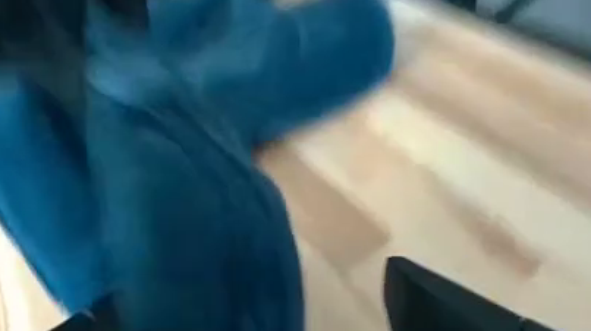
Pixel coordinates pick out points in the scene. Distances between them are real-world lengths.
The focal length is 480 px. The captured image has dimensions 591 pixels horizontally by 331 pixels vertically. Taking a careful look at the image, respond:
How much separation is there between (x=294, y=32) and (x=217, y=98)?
0.264 feet

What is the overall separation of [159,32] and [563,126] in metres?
0.318

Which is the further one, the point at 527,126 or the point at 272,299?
the point at 527,126

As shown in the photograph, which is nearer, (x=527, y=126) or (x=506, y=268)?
(x=506, y=268)

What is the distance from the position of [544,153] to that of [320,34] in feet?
0.580

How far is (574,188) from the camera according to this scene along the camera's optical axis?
0.940ft

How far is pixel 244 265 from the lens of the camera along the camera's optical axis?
0.106 m

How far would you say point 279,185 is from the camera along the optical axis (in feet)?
1.104

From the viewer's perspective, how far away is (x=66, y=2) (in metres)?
0.152

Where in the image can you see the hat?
(192,180)

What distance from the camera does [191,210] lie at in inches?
3.89

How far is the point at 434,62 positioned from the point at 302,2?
117 millimetres

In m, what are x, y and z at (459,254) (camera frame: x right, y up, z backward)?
(0.092, -0.050, -0.273)

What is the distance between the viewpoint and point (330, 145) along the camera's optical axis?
13.81 inches

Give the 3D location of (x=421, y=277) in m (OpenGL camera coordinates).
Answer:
(0.025, -0.022, -0.094)

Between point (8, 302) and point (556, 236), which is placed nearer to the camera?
point (556, 236)

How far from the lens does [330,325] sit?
25.9 centimetres

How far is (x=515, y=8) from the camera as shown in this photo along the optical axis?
1735 millimetres
